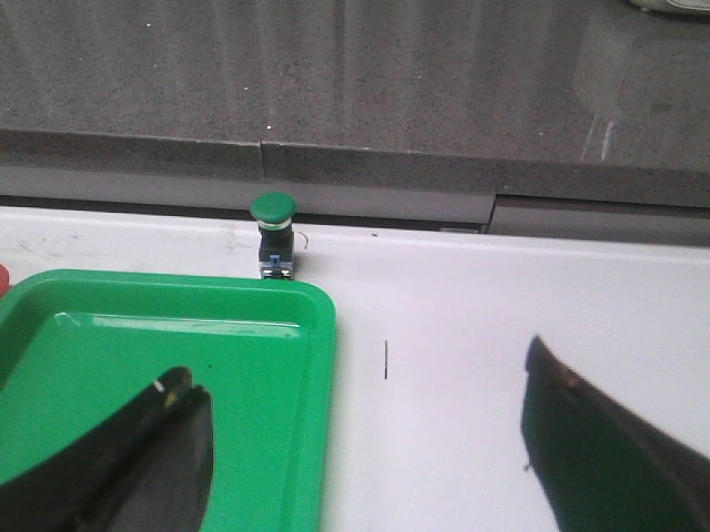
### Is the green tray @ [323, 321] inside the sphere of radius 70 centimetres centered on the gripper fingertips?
Yes

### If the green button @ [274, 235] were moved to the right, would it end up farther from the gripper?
No

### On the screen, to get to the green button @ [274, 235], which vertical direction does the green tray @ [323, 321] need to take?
Up

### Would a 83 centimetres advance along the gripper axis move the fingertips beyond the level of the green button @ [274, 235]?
Yes

